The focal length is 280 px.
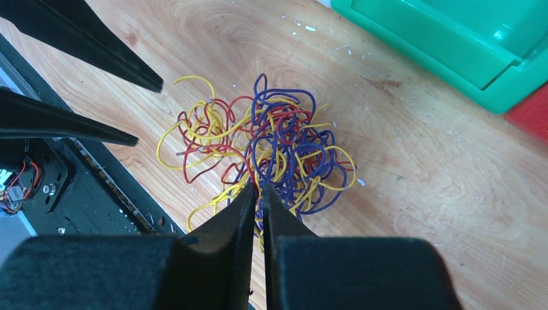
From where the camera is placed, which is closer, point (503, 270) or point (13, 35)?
point (503, 270)

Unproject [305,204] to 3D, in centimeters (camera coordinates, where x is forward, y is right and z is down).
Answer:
(21.0, 2.6, 3.8)

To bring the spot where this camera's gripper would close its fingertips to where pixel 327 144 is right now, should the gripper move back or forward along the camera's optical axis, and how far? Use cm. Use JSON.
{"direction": "forward", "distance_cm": 5.7}

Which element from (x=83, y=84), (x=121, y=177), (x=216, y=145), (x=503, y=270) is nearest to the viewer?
(x=503, y=270)

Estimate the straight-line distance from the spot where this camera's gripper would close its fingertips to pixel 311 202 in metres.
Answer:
0.071

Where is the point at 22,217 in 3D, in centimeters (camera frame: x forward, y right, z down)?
(36.0, -32.6, 8.4)

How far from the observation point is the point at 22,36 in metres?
0.383

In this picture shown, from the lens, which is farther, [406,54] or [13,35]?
[13,35]

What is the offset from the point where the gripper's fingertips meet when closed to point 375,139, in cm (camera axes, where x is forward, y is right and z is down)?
(4.8, 8.0, -2.9)

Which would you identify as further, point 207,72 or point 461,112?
point 207,72

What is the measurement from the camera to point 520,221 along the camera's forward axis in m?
0.164

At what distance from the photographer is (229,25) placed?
249 mm

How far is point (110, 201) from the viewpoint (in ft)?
0.998

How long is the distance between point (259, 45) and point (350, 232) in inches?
6.61

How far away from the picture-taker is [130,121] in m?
0.294

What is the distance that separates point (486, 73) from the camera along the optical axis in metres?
0.141

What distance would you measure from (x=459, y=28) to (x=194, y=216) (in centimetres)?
23.8

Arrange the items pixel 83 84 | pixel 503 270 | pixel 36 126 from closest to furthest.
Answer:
pixel 36 126 < pixel 503 270 < pixel 83 84

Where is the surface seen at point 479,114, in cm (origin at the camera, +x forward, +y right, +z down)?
(17.3, 13.1, -2.4)

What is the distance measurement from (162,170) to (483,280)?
268mm

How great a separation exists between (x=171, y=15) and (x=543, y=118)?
0.979ft

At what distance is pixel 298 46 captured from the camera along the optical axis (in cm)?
22.3

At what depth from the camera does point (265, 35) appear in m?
0.234

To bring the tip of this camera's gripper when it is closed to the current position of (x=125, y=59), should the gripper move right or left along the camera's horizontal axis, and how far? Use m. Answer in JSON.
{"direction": "left", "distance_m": 0.059}

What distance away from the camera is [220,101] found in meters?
0.248

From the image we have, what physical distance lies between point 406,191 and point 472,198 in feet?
0.123

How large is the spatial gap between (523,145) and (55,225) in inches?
17.78
